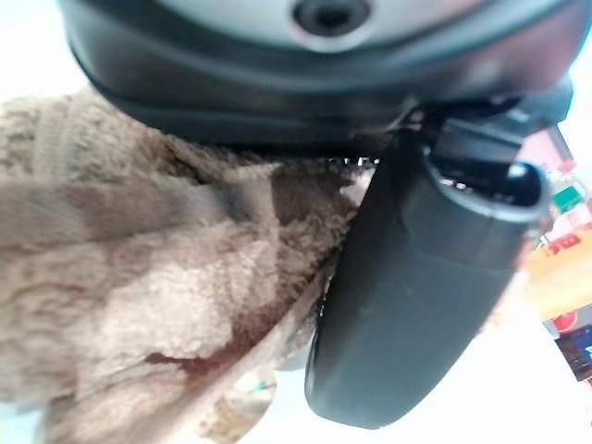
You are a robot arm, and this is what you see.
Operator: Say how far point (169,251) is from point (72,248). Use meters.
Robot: 0.020 meters
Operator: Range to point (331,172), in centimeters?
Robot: 8.5 centimeters
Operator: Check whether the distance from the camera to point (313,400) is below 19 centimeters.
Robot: yep
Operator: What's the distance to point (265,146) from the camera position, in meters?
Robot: 0.074 meters
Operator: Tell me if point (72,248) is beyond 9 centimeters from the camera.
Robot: nope
